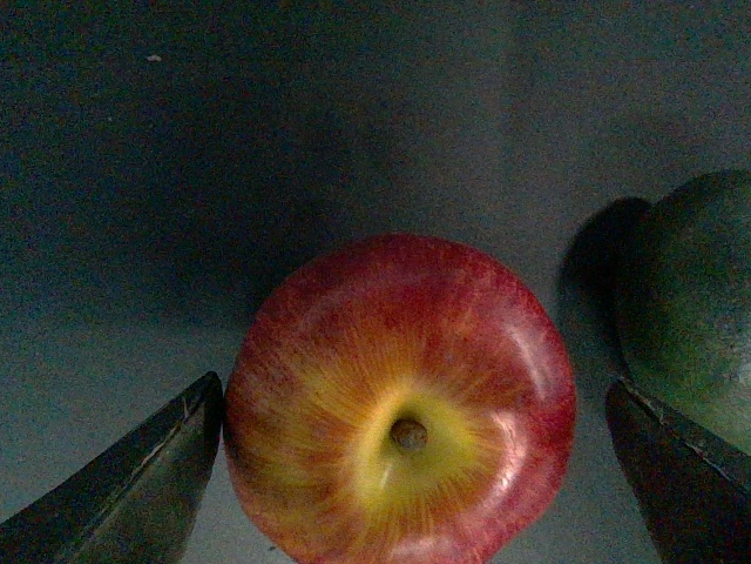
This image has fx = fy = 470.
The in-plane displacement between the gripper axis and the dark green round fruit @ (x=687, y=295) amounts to 7.4 centimeters right and 0.7 centimeters up.
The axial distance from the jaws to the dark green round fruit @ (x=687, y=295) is 2.9 centimeters.
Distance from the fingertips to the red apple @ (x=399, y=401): 1.3 centimeters.
